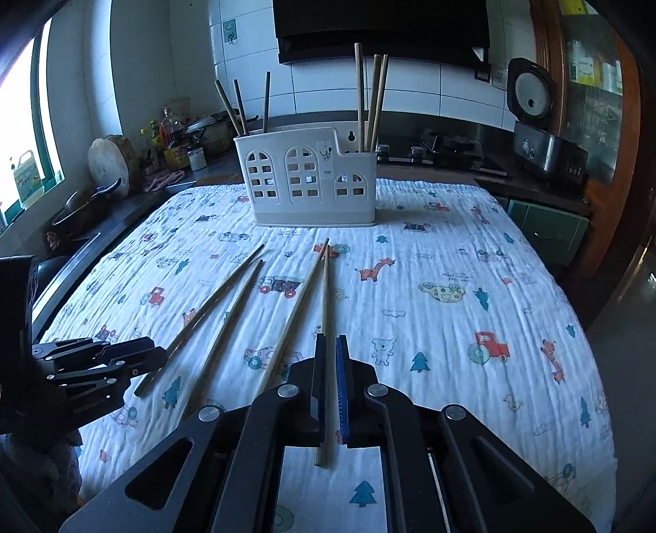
point-to-point distance the pale chopstick near (x=325, y=320)–the spot at (x=283, y=389): 15 cm
the spot at (x=283, y=389) vs the pale chopstick near (x=325, y=320) nearer: the spot at (x=283, y=389)
the spot at (x=296, y=169) distance from viewpoint: 31 cm
the spot at (x=481, y=217) camera distance: 37 cm
the spot at (x=396, y=191) or the spot at (x=166, y=114) in front: the spot at (x=396, y=191)
